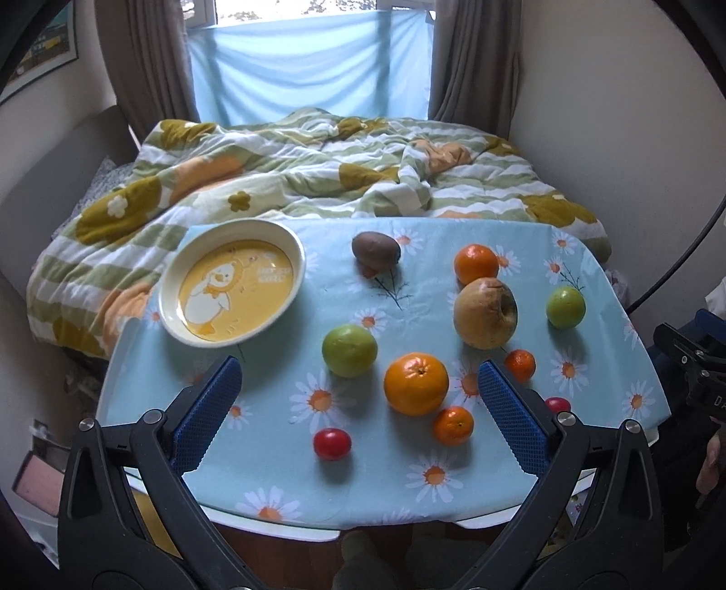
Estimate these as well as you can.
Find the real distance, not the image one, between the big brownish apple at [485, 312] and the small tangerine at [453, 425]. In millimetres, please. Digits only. 105
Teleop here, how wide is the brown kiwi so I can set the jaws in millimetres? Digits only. 63
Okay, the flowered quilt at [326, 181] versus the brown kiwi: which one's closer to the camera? brown kiwi
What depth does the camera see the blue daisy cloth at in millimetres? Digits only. 186
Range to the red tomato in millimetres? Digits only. 199
